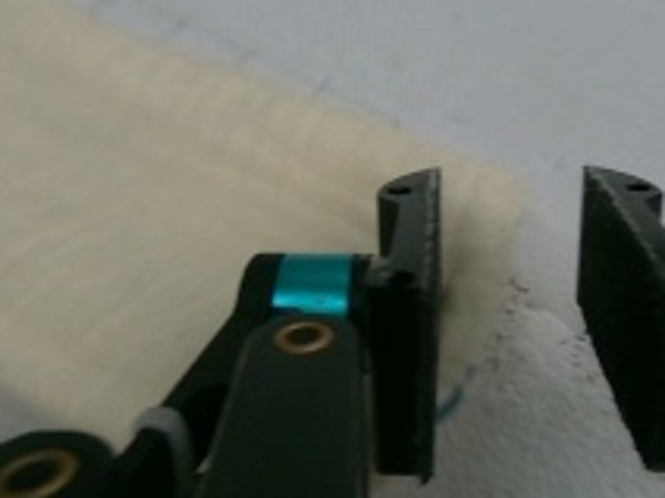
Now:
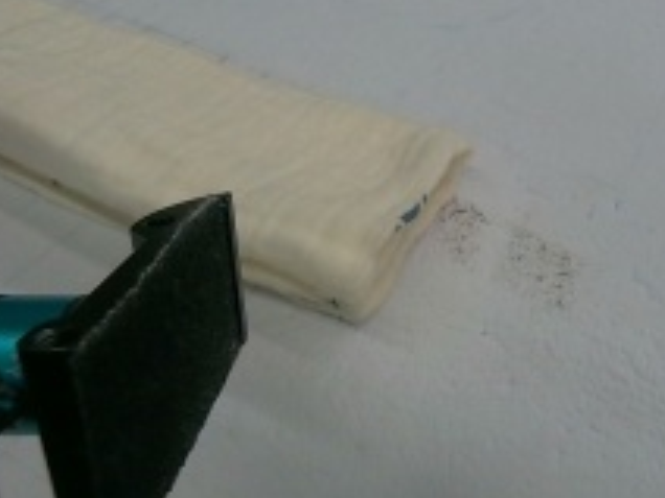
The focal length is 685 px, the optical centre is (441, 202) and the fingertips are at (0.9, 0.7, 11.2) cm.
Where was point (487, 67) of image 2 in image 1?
[528, 19]
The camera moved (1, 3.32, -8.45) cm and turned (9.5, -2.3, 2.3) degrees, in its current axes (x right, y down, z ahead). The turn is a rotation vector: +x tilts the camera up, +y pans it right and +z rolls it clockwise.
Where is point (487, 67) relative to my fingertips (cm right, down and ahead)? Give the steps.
Match in image 1: (528, 19)
Lens distortion: small
Without the rotation = (528, 19) rotated by (-9.5, 2.3, -2.3) degrees = (548, 132)
Disparity in y = 132 - 67 = 65 px
Pixels from centre = 132 - 202 = -70 px
Depth = (focal length * move down - pixels from centre * move ahead) / disparity = (685 * 3.32 - (-70) * (-8.45)) / 65 = (2274.2 - 591.5) / 65 = 1682.7 / 65 = 25.9 cm
Right of the camera = (x - centre x) * depth / focal length = (487 - 441) * 25.9 / 685 = 1.7 cm
Down from the camera = (y - centre y) * depth / focal length = (67 - 202) * 25.9 / 685 = -5.1 cm
From the fingertips = (right, down, depth) - fingertips = (1.7, -5.1, 25.9) - (0.9, 0.7, 11.2) = (0.8, -5.8, 14.7) cm
Is that point where the fingertips would close? no
